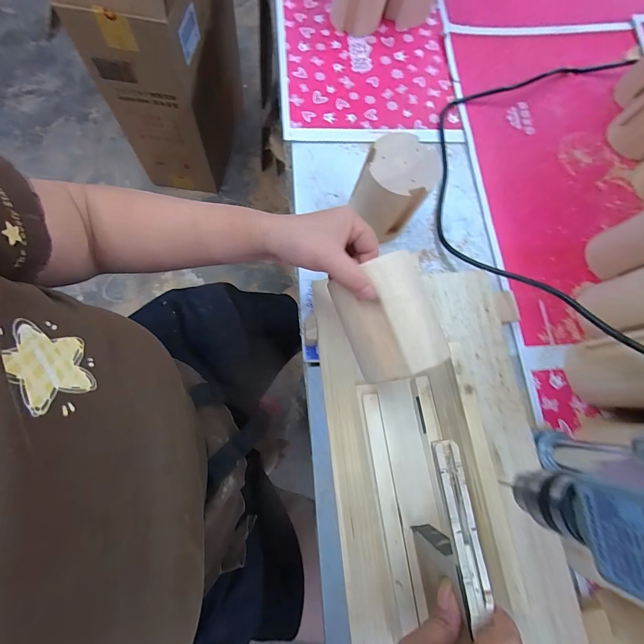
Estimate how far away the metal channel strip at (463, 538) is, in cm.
22.8
